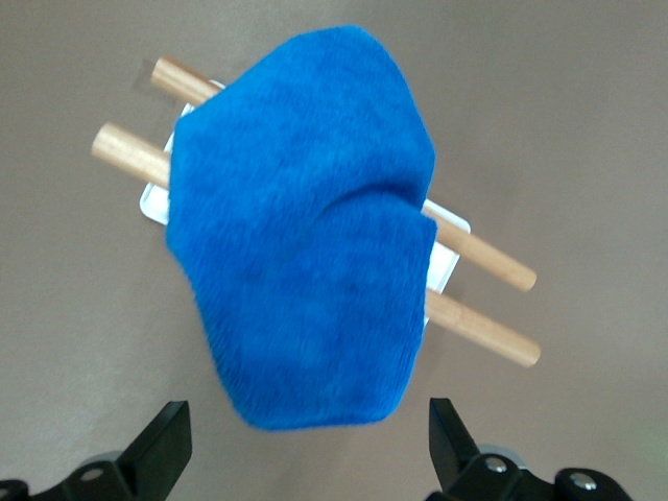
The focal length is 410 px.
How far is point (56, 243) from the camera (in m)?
0.277
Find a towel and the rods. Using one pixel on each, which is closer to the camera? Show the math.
Towel: pixel (302, 252), depth ≈ 13.5 cm
Rods: pixel (480, 324), depth ≈ 21.3 cm
Depths: 13.5 < 21.3
Closer: towel
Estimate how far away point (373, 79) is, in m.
0.181
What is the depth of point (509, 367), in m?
0.375
